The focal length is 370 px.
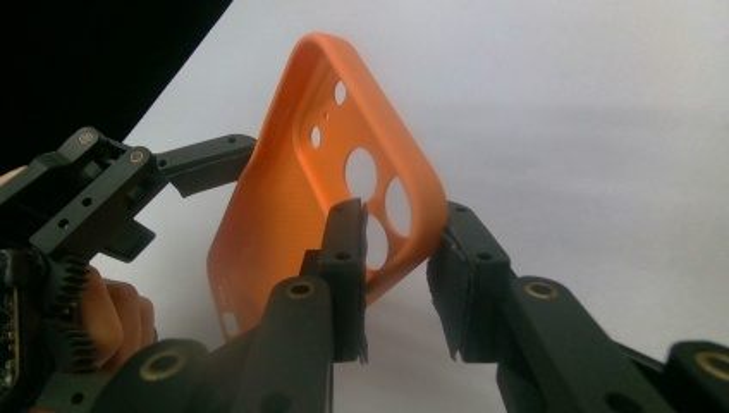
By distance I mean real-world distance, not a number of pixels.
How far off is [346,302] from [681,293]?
17.0 cm

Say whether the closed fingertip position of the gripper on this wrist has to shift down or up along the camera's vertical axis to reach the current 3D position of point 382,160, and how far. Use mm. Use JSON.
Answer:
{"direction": "up", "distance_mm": 22}

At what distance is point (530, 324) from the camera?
6.0 cm

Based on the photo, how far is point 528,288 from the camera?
0.229 ft

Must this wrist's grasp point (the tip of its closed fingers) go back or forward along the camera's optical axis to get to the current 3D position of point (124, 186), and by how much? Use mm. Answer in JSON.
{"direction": "forward", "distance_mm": 31}

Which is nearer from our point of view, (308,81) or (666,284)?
(308,81)

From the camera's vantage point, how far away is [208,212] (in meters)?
0.321

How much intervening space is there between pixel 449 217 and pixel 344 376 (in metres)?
0.154

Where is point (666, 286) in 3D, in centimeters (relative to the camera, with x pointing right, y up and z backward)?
(13.7, -3.6, -16.7)

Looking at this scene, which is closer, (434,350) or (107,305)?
(107,305)

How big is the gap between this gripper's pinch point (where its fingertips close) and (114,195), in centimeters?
10.8

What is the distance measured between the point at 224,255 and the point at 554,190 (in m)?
0.188

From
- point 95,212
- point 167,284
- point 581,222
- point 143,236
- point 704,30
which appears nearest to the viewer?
point 95,212

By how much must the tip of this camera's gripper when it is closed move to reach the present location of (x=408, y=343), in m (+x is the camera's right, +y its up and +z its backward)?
(0.016, -0.066, -0.091)

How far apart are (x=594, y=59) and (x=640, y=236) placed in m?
0.124

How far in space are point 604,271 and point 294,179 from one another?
15.4 centimetres

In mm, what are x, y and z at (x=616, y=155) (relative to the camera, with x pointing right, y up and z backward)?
(139, 28, -204)

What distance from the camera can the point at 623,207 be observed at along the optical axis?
0.190 metres

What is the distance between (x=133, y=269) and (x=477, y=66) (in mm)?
334

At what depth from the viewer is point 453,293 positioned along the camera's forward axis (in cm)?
8.1

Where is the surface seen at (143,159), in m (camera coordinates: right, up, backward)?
(-0.087, 0.019, -0.147)

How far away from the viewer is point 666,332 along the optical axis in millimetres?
160

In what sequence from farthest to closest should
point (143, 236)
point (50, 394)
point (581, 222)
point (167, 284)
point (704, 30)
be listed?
point (167, 284) > point (704, 30) > point (581, 222) > point (143, 236) > point (50, 394)

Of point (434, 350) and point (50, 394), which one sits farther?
point (434, 350)

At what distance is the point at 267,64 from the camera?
0.395 metres

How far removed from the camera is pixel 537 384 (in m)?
0.058

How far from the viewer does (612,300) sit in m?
0.173
